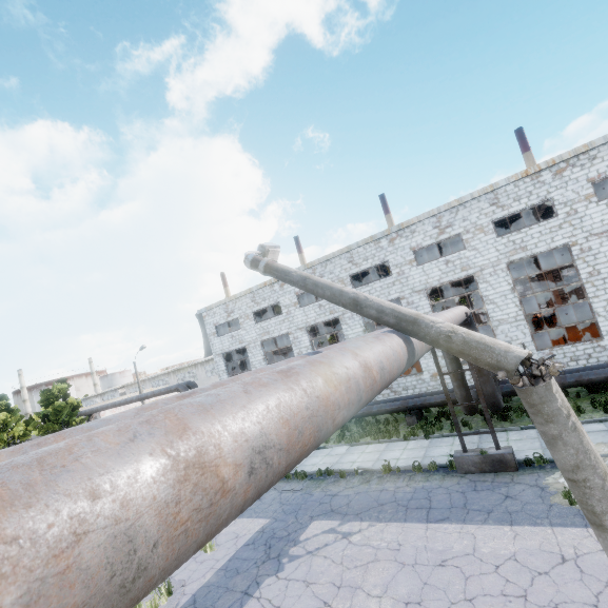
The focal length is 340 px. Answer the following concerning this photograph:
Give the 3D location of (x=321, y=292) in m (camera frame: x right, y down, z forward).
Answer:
(0.25, -0.15, 4.81)

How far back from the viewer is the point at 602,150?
17.2 m

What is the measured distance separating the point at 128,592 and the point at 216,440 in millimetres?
507

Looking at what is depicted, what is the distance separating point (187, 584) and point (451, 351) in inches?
402

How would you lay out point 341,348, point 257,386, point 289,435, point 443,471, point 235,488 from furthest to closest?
point 443,471
point 341,348
point 257,386
point 289,435
point 235,488

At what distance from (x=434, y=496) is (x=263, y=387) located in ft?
35.8

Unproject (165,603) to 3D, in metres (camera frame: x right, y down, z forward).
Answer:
(-3.63, 7.87, 8.46)

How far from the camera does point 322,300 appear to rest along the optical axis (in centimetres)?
2486

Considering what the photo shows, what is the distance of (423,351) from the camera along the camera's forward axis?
4.82 metres

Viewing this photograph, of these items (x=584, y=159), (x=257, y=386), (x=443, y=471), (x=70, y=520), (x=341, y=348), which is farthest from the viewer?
(x=584, y=159)

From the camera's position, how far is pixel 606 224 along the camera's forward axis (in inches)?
677

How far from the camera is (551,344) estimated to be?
813 inches

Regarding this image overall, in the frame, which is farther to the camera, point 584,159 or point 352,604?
point 584,159

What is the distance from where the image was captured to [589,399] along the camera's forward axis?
48.0 feet

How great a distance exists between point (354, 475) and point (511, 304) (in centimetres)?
1315

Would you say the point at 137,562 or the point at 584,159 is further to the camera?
the point at 584,159

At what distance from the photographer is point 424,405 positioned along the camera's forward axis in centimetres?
1725

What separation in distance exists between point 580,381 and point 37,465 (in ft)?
60.0

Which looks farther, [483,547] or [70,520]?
[483,547]

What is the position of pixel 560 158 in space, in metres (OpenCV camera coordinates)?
(13.04, -7.35, 17.83)

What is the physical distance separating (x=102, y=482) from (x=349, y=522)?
11159 millimetres

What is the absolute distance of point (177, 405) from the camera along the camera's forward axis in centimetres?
146

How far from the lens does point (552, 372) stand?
3.49 meters
